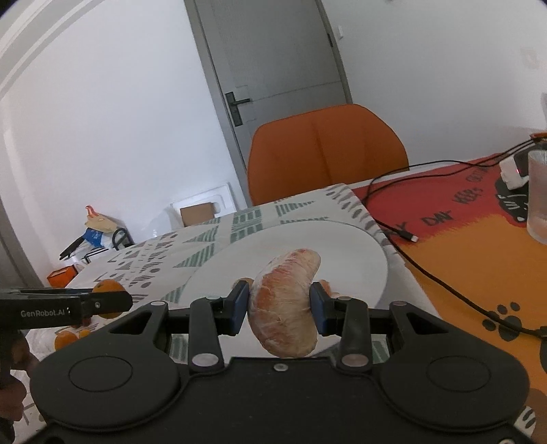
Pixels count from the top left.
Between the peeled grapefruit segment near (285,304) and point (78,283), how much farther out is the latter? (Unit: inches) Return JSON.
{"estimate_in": 13.2}
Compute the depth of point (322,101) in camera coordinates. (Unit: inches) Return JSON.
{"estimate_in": 60.3}
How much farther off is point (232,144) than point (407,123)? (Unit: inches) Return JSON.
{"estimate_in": 23.6}
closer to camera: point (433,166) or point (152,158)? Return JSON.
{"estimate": "point (433,166)"}
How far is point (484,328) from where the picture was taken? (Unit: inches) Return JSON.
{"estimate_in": 5.7}
